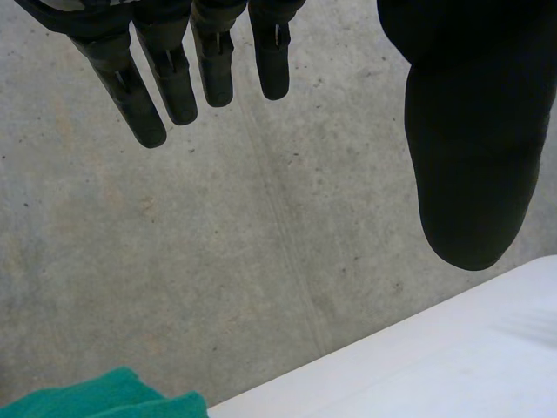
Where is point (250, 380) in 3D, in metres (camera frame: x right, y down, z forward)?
(-0.058, 0.337, 0.678)

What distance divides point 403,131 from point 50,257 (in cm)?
79.3

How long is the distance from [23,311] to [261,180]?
494 mm

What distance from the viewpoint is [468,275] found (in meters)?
0.826

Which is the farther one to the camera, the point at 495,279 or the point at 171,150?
the point at 495,279

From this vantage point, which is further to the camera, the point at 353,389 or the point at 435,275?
the point at 435,275

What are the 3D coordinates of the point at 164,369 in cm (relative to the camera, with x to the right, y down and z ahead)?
(-21.8, 29.8, 64.2)

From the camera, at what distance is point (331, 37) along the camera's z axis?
0.795 m

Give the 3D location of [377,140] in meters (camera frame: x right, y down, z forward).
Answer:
(0.229, -0.167, 0.799)

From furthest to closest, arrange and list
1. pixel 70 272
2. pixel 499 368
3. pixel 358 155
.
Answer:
pixel 358 155 > pixel 70 272 > pixel 499 368

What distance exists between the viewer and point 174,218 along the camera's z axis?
0.671 meters

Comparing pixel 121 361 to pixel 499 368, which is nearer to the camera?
pixel 499 368

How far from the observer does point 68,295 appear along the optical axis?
614 millimetres

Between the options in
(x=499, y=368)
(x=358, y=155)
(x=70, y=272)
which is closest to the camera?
(x=499, y=368)

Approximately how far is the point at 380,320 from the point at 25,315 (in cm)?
69.4

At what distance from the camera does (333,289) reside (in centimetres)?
73.9

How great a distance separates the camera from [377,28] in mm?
833

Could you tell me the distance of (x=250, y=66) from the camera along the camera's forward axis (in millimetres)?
740

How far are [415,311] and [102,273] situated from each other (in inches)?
26.33

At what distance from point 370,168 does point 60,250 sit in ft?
2.146

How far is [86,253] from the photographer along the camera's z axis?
627 millimetres

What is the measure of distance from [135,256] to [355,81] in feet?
2.025

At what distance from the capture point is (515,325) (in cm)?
58.2
